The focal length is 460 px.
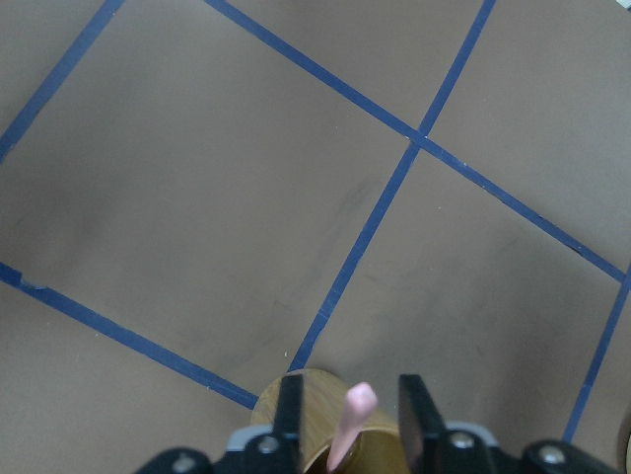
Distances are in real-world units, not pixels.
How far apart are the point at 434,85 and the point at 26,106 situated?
0.299 m

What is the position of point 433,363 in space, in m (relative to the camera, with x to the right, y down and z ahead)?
(0.090, 0.098, 0.356)

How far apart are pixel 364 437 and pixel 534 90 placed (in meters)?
0.320

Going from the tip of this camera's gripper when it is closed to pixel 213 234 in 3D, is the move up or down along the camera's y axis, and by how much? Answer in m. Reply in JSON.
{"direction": "up", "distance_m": 0.059}

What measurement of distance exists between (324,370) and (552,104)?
301 mm

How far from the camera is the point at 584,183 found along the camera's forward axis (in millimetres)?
404

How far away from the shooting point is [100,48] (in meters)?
0.313

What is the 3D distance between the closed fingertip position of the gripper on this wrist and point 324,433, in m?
0.062

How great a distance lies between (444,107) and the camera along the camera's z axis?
376mm

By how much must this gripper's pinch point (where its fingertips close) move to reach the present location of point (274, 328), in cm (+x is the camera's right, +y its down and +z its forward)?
(-4.2, 0.7, 16.7)

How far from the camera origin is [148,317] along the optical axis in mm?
307

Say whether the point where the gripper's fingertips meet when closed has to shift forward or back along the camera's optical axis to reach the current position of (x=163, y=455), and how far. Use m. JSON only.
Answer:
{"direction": "back", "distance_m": 0.055}

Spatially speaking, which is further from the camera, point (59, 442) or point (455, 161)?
point (455, 161)

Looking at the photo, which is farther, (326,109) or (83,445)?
(326,109)

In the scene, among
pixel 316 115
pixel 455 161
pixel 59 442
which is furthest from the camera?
pixel 455 161

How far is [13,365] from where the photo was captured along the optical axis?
285 mm

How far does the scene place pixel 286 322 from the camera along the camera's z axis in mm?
330

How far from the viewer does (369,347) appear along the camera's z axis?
1.128 feet

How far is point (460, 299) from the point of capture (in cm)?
36.6

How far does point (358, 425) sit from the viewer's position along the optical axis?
0.141m

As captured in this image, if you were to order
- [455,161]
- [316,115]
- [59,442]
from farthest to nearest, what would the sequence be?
[455,161]
[316,115]
[59,442]

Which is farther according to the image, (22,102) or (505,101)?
(505,101)

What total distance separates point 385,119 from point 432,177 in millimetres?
59

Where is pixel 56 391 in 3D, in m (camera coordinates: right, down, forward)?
(-0.165, 0.098, 0.290)

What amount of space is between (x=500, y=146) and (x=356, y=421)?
1.037 ft

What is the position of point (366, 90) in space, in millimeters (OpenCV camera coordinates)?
(38, -115, 360)

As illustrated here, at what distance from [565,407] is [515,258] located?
13.2 cm
